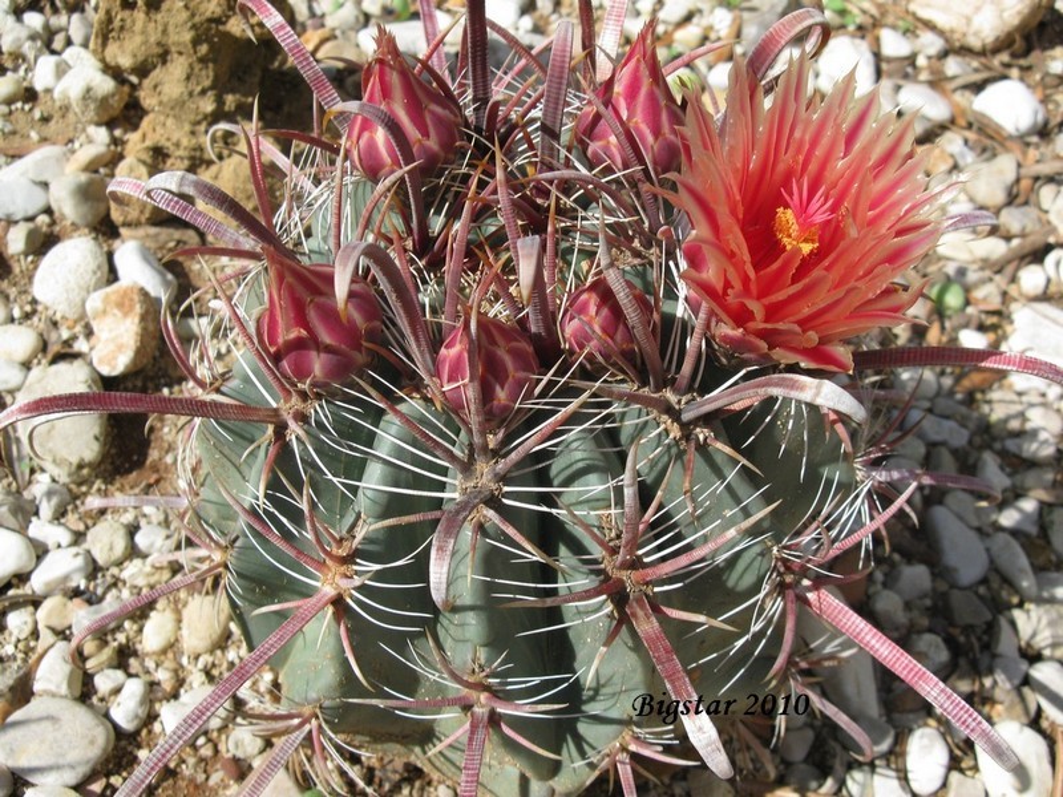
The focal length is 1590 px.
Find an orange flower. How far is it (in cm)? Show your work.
Position in the image: (800, 218)
Endpoints: (789, 67), (813, 367)
Apparent size = √((813 − 789)² + (367 − 67)²) = 301 px
Real size ≈ 5.7 cm
Depth = focal length × real size ÷ apparent size = 1590 × 5.7 ÷ 301 = 30.1 cm
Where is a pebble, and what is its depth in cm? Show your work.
Position in the image: (68, 432)
Endpoints: (56, 363), (72, 480)
Apparent size = √((72 − 56)² + (480 − 363)²) = 118 px
Real size ≈ 3.2 cm
Depth = focal length × real size ÷ apparent size = 1590 × 3.2 ÷ 118 = 43.1 cm
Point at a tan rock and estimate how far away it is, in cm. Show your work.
Position in the image: (122, 328)
Endpoints: (120, 375), (124, 282)
Apparent size = √((124 − 120)² + (375 − 282)²) = 93 px
Real size ≈ 2.6 cm
Depth = focal length × real size ÷ apparent size = 1590 × 2.6 ÷ 93 = 44.5 cm
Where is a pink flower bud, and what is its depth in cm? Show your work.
Position in the image: (634, 112)
Endpoints: (625, 168), (650, 20)
Apparent size = √((650 − 625)² + (168 − 20)²) = 150 px
Real size ≈ 3.1 cm
Depth = focal length × real size ÷ apparent size = 1590 × 3.1 ÷ 150 = 32.9 cm
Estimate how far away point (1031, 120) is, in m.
0.514
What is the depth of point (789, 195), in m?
0.309
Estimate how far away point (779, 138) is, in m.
0.305
